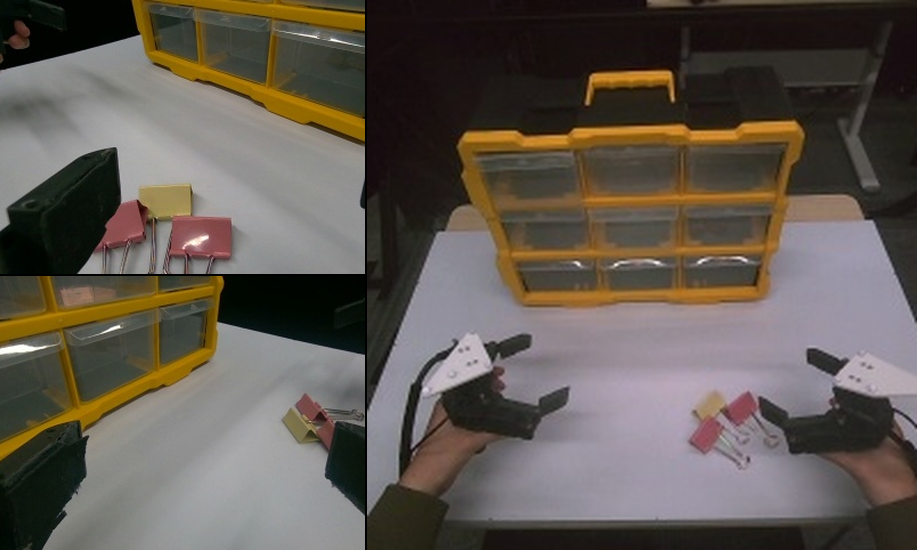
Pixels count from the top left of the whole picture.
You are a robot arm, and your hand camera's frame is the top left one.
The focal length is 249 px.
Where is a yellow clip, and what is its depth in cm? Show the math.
Position in the image: (166, 201)
Endpoints: (142, 204), (192, 200)
Size in the image = √((192 − 142)² + (204 − 200)²) = 50 px
True size ≈ 3.9 cm
Distance from the camera = focal length × true size ÷ size in the image = 249 × 3.9 ÷ 50 = 19.4 cm
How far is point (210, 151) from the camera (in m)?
0.258
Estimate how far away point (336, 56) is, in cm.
24.1
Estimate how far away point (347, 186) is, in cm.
21.2
